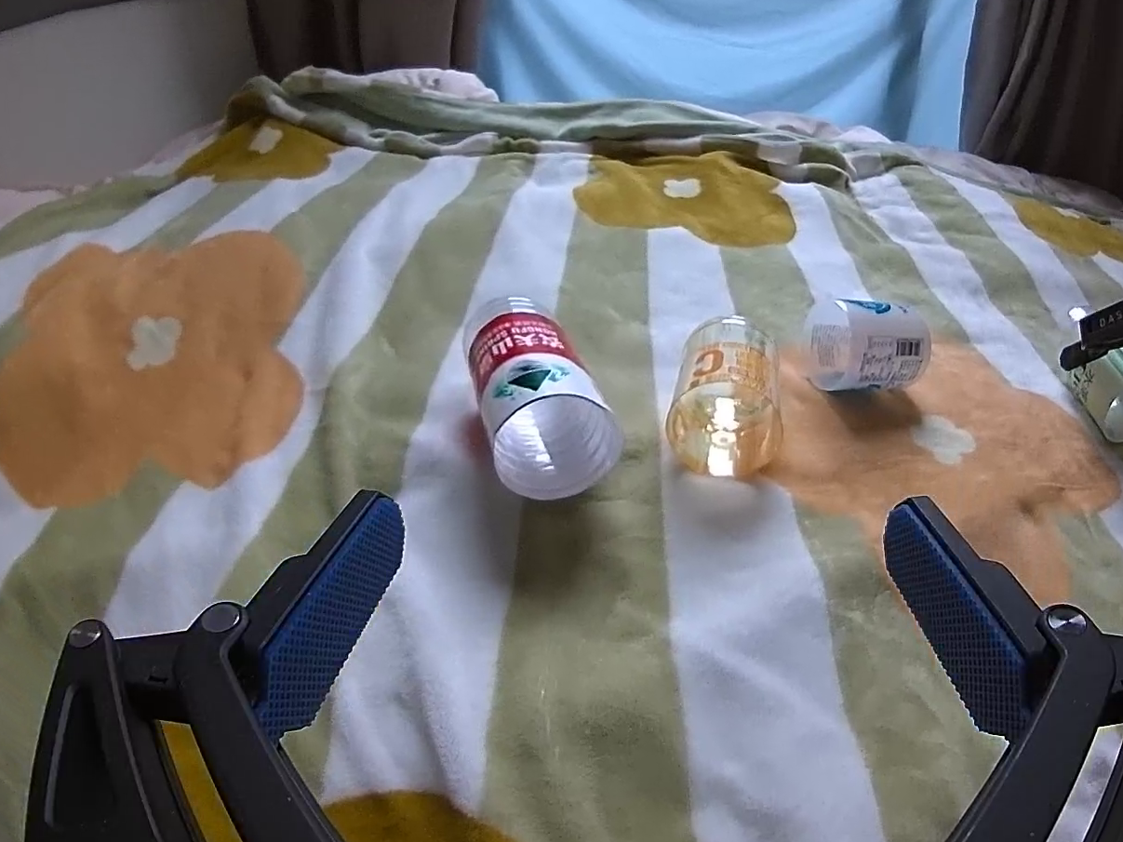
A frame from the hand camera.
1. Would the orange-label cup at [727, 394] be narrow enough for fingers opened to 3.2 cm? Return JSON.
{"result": false}
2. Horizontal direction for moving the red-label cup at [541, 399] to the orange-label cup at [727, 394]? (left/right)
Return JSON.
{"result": "right"}
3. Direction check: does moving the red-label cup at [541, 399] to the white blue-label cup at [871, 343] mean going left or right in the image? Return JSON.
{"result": "right"}
